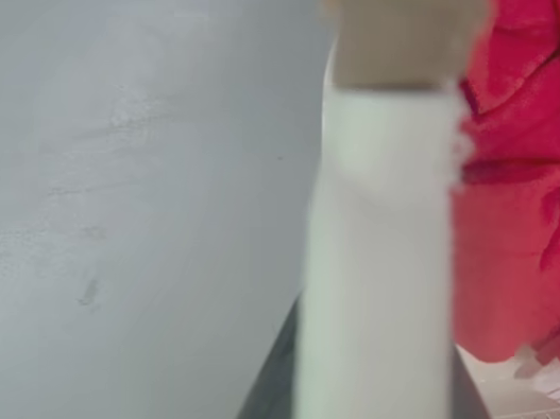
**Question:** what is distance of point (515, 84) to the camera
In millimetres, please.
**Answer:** I'd estimate 158 millimetres.

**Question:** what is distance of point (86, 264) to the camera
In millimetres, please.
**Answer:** I'd estimate 209 millimetres.

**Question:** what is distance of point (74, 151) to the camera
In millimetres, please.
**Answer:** I'd estimate 198 millimetres.

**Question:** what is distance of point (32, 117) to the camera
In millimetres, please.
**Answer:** I'd estimate 195 millimetres.

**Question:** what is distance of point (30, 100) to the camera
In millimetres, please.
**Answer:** I'd estimate 193 millimetres.

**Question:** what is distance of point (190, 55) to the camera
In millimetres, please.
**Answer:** I'd estimate 191 millimetres.

